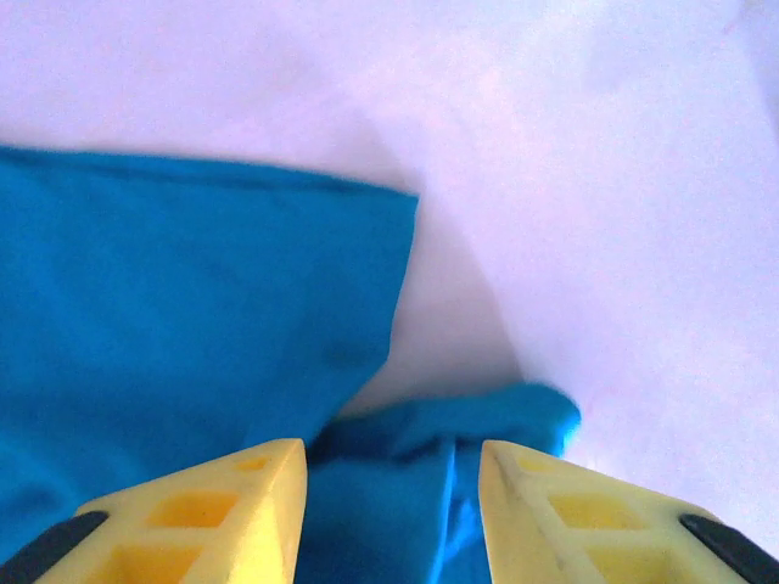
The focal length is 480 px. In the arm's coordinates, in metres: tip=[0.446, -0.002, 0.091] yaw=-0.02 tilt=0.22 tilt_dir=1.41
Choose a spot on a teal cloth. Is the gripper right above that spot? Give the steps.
Teal cloth: pixel (199, 307)
Where the gripper would land: (386, 338)
Gap right in the image ≈ -0.063 m
Gap up in the image ≈ 0.011 m
Image right, in the arm's axes = (cos(yaw), sin(yaw)) = (cos(-0.02), sin(-0.02)) = (1.000, -0.020)
Image up, in the arm's axes = (-sin(yaw), cos(yaw)) = (0.020, 1.000)
Move = gap right × image right + gap up × image up = -0.063 × (1.000, -0.020) + 0.011 × (0.020, 1.000) = (-0.063, 0.012) m
New position = tip + move = (0.446, -0.002) + (-0.063, 0.012) = (0.383, 0.010) m
Distance to move = √((-0.063)² + 0.012²) = 0.064 m
Lined up (within 0.02 m)? 0.064 ≥ 0.02, so no
